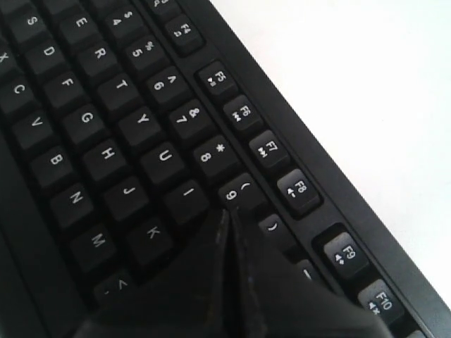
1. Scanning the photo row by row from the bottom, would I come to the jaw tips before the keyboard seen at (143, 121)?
Yes.
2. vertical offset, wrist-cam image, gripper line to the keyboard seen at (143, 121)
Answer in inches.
Jog 1.4 in up.
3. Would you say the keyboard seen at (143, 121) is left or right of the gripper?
It's left for the keyboard seen at (143, 121).
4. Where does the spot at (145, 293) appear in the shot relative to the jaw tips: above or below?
In the shot, the spot at (145, 293) is below the jaw tips.
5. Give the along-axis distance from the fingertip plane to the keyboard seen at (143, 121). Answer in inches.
Still 1.6 in.
